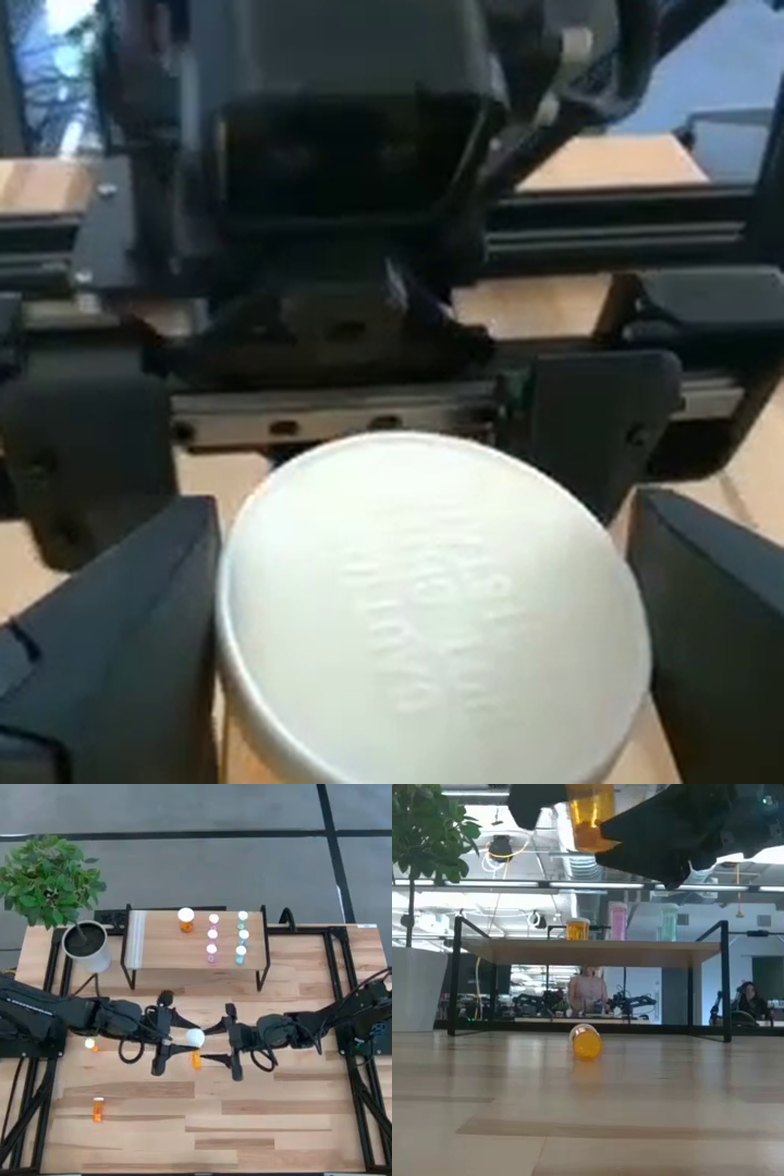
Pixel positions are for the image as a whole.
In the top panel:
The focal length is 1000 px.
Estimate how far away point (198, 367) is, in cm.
18.1
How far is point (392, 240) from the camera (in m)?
0.184
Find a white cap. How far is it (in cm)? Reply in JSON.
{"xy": [416, 622], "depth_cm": 9.7}
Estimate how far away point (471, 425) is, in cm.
19.2
